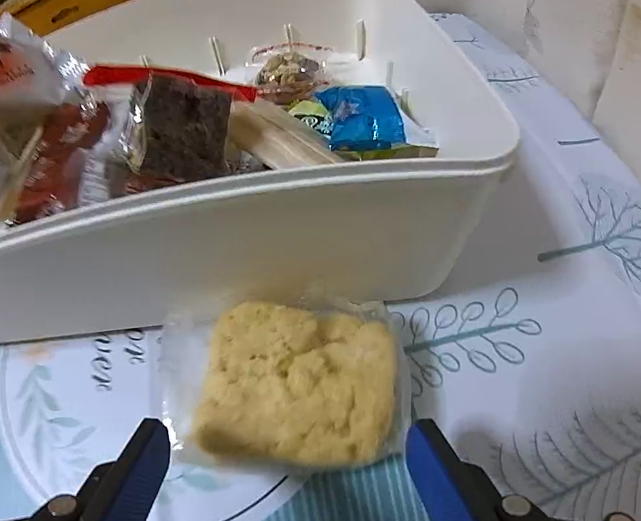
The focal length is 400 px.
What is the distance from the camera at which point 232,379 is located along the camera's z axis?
0.129 metres

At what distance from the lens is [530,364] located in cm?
15.4

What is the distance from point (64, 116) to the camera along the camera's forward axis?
153 millimetres

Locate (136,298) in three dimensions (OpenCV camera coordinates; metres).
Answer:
(-0.072, 0.014, 0.145)

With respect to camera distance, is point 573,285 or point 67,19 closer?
point 573,285

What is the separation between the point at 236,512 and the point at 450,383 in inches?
3.92

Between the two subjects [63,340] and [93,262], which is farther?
[63,340]

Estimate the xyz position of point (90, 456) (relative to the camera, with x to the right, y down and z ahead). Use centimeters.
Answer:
(-10.2, 8.4, 14.0)

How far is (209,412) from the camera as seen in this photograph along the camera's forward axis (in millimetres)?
123

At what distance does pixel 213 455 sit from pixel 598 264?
8.18 inches

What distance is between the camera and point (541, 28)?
0.265 metres

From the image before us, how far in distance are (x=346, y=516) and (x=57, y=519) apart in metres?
0.103

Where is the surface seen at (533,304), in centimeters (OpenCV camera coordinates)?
(10.1, 1.7, 17.0)

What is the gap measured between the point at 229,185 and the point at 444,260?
86 millimetres

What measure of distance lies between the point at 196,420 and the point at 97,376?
75 millimetres

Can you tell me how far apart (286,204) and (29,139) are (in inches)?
5.70

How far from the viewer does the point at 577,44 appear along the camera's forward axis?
0.229m

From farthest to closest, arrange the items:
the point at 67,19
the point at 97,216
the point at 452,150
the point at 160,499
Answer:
the point at 67,19 → the point at 452,150 → the point at 160,499 → the point at 97,216

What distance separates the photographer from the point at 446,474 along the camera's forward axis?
0.269 feet

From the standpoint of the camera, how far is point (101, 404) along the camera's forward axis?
154mm

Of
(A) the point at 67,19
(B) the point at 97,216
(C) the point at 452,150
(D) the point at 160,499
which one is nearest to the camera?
(B) the point at 97,216

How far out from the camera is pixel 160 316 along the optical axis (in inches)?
6.32
